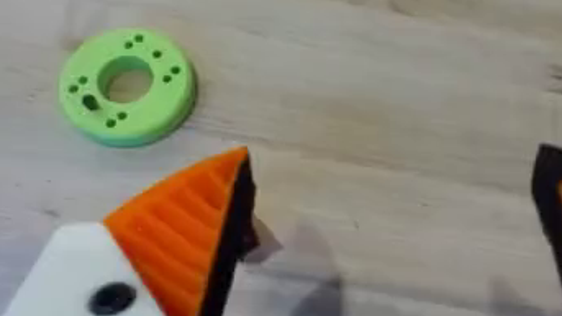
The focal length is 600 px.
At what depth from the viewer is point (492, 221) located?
0.414m

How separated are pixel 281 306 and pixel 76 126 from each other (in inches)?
7.65

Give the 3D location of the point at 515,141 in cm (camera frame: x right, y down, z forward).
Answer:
(17.7, -1.2, 43.4)

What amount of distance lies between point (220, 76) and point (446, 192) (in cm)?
19.1

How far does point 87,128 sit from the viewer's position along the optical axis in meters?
0.433

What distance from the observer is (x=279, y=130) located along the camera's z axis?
44.7 centimetres

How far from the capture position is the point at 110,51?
454 mm

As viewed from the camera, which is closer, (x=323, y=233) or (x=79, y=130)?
(x=323, y=233)

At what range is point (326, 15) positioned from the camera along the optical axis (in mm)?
481

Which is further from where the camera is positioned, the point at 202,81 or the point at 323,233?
the point at 202,81

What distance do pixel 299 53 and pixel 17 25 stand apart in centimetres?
21.1

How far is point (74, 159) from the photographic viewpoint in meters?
0.447

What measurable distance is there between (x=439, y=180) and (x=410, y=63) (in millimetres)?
100

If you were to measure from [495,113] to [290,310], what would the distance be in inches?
8.32

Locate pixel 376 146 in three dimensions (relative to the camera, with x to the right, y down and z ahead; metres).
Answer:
(0.070, -0.008, 0.438)

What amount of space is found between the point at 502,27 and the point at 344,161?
17.8cm

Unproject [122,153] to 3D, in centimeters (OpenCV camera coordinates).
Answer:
(-10.9, -0.4, 44.7)

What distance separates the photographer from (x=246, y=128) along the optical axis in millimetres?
449

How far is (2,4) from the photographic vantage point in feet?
1.625

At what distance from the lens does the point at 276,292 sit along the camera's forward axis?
405 mm
